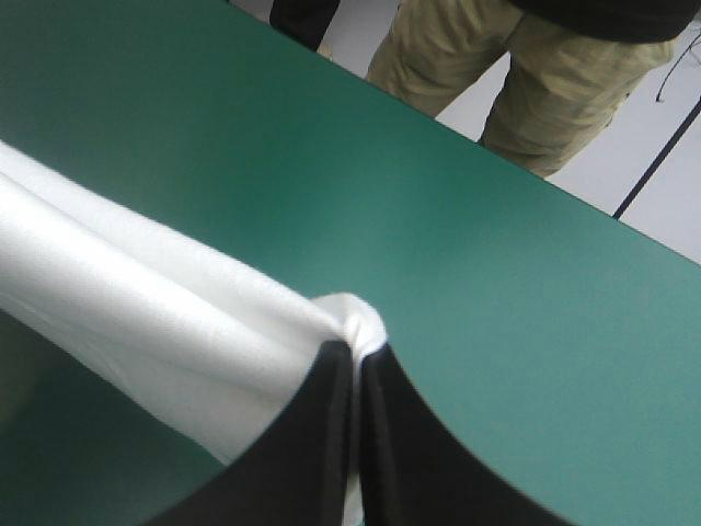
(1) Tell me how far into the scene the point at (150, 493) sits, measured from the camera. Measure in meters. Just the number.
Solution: 0.422
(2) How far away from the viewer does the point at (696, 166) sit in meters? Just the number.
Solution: 1.738
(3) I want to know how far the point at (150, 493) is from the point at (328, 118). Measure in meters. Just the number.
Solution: 0.419
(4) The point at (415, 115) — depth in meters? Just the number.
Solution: 0.661
